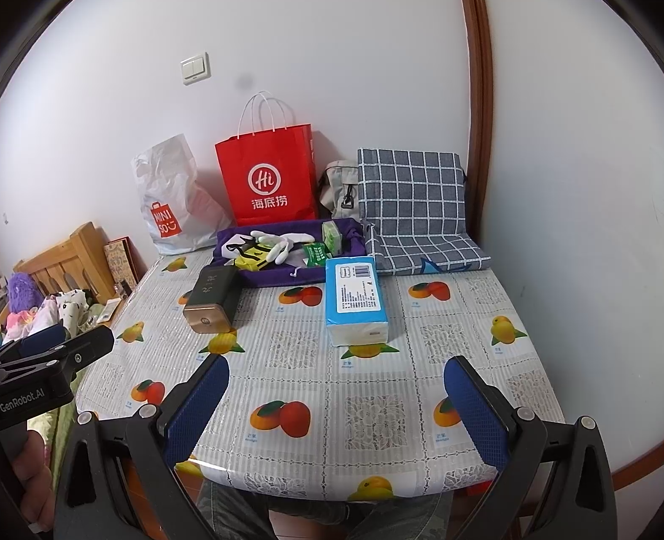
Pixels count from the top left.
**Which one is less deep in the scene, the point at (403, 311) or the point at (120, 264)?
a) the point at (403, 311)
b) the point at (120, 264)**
a) the point at (403, 311)

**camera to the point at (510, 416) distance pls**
2 inches

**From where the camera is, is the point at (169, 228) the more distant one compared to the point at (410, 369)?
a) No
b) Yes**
b) Yes

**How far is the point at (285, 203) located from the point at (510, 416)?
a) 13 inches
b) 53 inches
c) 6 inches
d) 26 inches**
d) 26 inches

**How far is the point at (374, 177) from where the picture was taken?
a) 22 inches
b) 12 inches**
a) 22 inches

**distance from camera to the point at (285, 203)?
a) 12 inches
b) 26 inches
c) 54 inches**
b) 26 inches

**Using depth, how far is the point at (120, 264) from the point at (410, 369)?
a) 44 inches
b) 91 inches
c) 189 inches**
a) 44 inches

